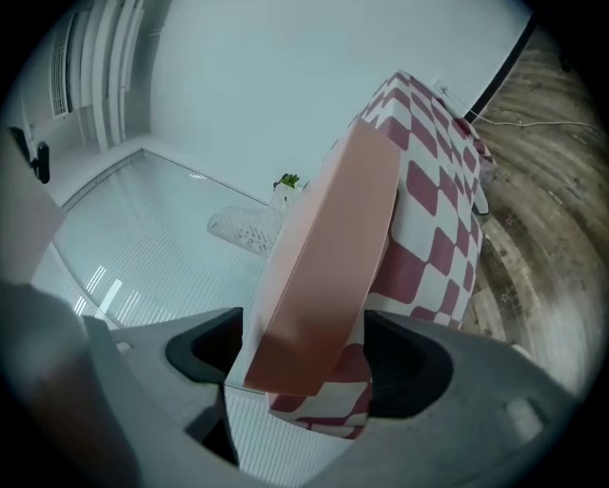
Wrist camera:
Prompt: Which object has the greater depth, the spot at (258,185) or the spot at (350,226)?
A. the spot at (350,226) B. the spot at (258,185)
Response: B

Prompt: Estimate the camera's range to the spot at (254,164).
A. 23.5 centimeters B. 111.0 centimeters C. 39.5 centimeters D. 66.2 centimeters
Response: B

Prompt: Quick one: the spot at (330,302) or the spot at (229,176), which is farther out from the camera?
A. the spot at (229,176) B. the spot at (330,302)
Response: A

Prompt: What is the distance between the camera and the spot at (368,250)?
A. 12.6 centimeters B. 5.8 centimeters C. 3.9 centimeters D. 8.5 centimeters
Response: D

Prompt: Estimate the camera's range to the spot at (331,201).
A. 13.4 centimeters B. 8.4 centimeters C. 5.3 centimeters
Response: B

